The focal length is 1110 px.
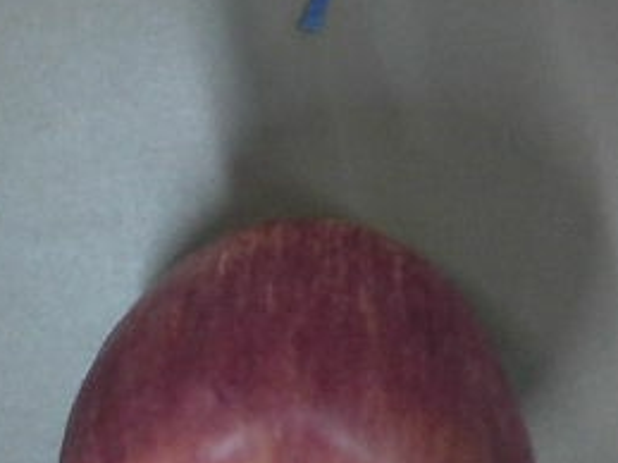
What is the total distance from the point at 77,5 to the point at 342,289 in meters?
0.070

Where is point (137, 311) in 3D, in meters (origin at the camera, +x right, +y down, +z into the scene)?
(-0.029, 0.014, 0.188)

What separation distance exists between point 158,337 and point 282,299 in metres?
0.020

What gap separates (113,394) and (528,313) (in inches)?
3.07

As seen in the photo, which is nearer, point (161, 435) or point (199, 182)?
point (161, 435)

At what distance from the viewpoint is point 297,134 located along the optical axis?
0.199m

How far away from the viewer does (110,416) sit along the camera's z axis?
173mm

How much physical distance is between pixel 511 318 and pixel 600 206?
1.03 inches

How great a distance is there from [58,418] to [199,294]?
66mm

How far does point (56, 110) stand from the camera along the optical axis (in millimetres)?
202

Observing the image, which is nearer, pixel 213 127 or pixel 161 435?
pixel 161 435

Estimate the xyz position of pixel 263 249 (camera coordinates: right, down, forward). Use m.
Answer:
(-0.008, 0.003, 0.184)

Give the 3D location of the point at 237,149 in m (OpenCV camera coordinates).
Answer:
(-0.013, -0.015, 0.201)

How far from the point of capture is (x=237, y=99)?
19.8 centimetres

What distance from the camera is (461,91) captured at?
193 millimetres

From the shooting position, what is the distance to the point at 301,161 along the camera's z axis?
201 mm

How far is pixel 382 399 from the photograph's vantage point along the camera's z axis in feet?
0.548

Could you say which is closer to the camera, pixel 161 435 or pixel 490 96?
pixel 161 435

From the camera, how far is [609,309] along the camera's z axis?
0.675ft

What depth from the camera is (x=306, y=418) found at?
165 millimetres

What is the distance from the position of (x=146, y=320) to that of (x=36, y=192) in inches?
1.73
